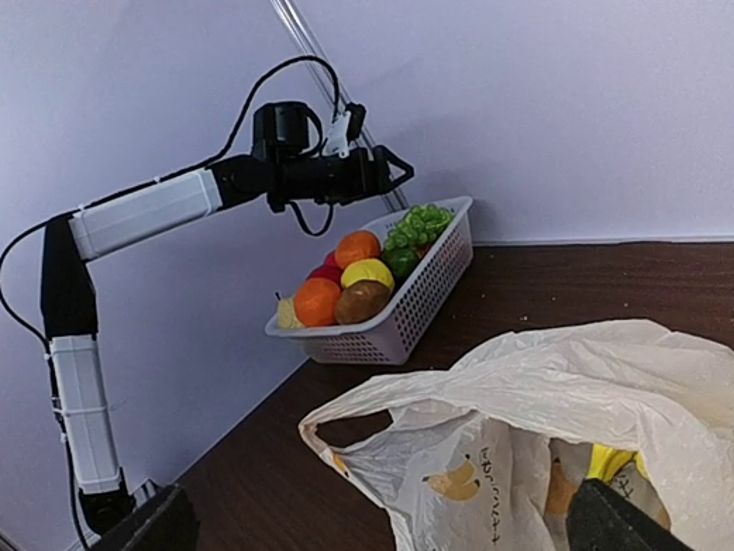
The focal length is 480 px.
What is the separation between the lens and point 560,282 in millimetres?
632

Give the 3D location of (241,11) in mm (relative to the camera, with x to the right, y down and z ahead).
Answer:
(-242, -501, 797)

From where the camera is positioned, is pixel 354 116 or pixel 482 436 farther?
pixel 354 116

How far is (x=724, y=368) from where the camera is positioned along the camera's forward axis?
0.908 ft

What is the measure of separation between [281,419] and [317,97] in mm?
608

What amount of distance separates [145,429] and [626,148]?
2.805 ft

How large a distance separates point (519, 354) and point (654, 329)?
11.8 cm

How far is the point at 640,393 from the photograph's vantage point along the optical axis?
222 millimetres

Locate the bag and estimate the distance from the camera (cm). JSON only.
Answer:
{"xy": [651, 406], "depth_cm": 21.3}

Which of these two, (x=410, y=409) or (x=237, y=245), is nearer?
(x=410, y=409)

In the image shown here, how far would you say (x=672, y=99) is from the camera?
1.557 ft

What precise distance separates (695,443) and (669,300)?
1.206 ft

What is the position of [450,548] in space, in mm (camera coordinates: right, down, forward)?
(54, 179, 276)

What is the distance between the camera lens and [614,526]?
0.072 meters

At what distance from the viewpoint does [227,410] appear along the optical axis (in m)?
0.807

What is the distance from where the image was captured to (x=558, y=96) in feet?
1.956

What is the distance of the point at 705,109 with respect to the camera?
1.475ft

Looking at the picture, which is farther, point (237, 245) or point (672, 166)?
point (237, 245)
